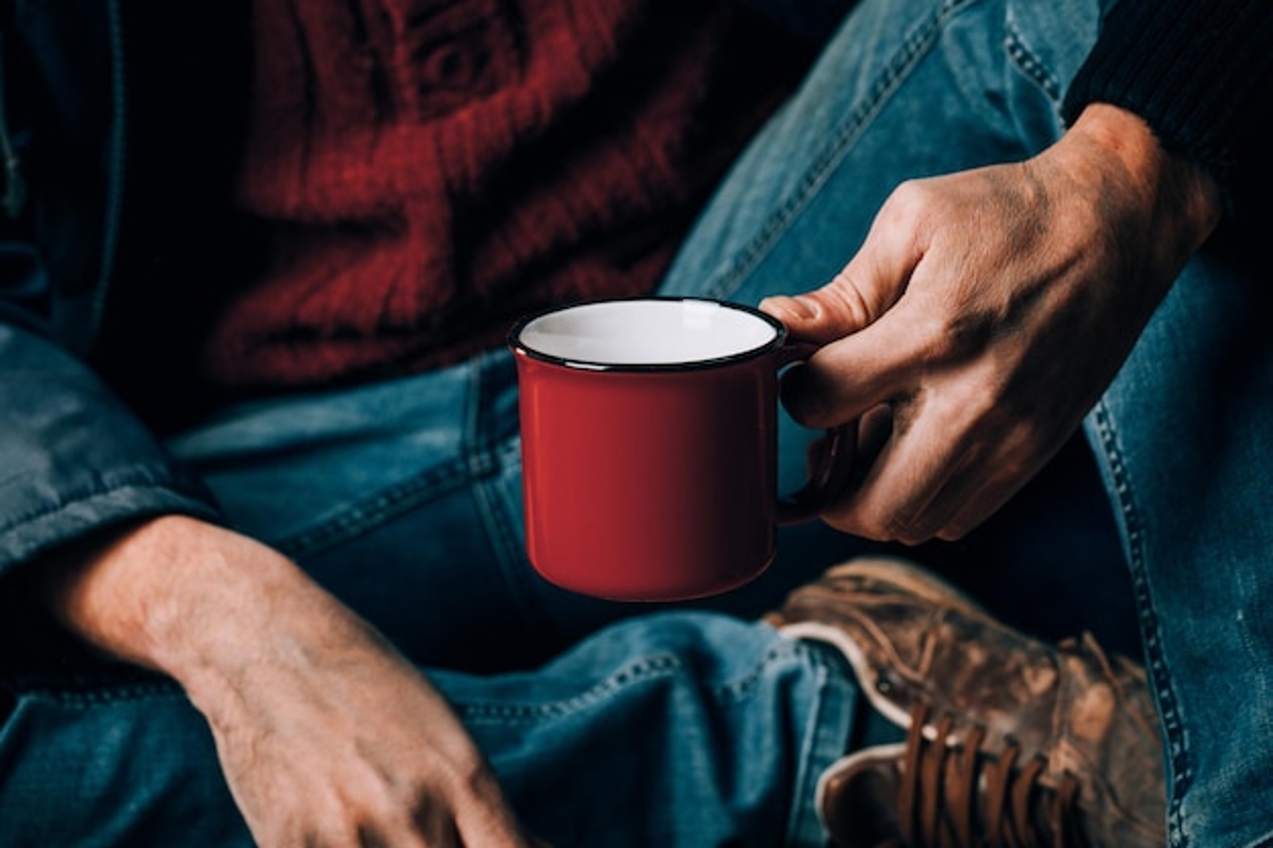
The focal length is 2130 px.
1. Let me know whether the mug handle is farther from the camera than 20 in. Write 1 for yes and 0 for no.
1
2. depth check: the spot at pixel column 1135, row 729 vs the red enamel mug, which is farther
the spot at pixel column 1135, row 729
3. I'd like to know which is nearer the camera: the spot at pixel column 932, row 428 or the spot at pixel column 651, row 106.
the spot at pixel column 932, row 428
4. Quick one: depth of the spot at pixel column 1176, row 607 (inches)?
30.4 in
